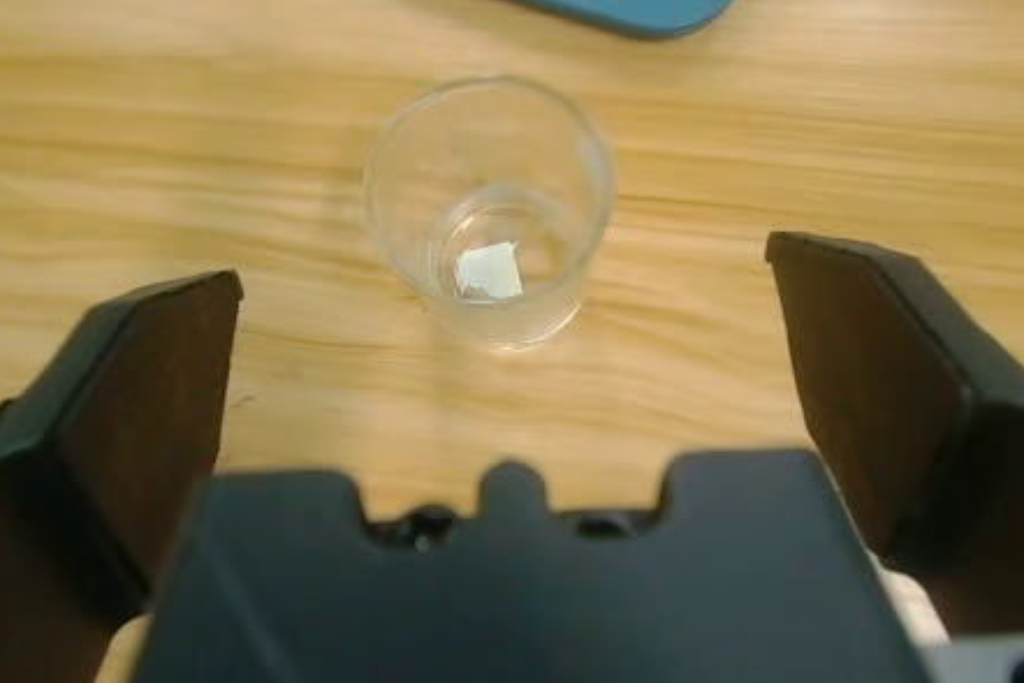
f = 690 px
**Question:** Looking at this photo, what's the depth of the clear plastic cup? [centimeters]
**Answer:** 28.7 cm

